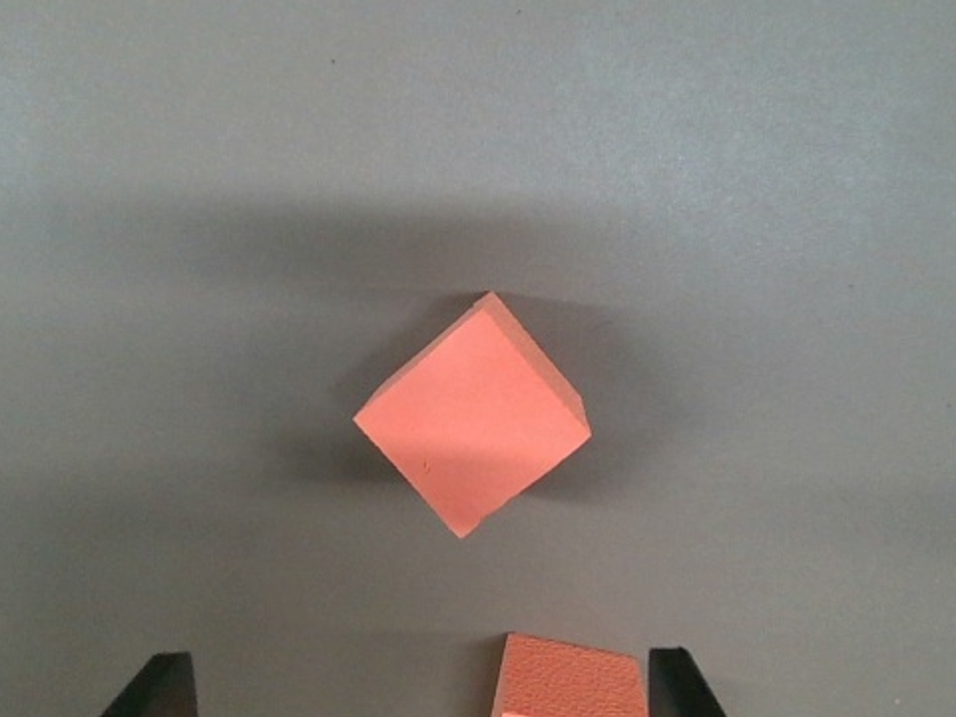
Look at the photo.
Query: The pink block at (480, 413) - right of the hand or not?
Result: yes
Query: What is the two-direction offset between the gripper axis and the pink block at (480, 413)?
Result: right: 14 mm / up: 36 mm
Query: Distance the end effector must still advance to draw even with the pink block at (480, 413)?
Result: approx. 109 mm
